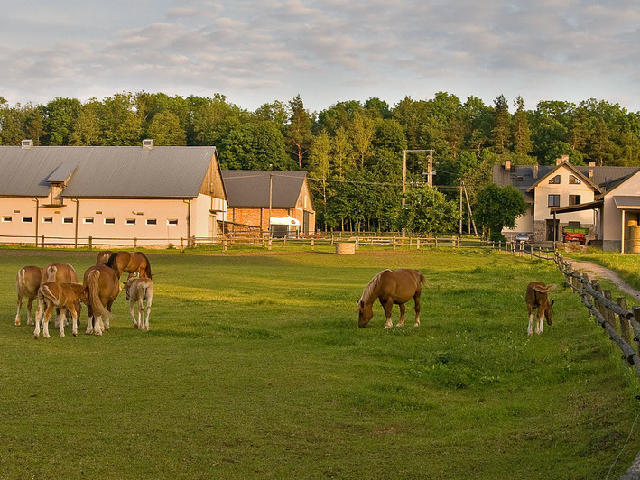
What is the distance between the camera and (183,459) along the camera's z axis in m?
7.15

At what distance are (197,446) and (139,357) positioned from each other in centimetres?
493

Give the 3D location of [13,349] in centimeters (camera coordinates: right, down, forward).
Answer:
(-523, 187, 1272)

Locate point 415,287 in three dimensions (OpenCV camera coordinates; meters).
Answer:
(2.09, 1.04, 16.64)

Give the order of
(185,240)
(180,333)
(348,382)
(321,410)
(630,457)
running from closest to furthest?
(630,457)
(321,410)
(348,382)
(180,333)
(185,240)

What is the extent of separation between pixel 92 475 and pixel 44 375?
4.47 meters

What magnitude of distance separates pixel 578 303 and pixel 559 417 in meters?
12.0

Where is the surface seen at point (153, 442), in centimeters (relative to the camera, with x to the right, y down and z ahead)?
(-171, 207, 765)

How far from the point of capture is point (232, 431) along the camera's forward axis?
8.15 metres

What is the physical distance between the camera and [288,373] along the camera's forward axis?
1129 centimetres

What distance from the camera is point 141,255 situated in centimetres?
1963

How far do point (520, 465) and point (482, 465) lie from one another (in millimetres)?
356

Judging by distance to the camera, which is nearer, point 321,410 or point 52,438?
point 52,438

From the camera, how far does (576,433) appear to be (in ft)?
26.5

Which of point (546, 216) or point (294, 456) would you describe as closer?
point (294, 456)

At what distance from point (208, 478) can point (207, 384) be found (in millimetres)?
3723

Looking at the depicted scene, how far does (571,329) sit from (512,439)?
314 inches

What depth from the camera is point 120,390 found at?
9.87 metres

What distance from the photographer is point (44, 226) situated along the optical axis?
55804 mm

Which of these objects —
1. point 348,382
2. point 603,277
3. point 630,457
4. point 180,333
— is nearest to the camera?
point 630,457

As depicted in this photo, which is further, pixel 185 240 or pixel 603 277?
pixel 185 240

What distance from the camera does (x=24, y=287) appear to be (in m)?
15.5

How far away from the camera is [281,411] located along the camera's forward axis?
9033 millimetres
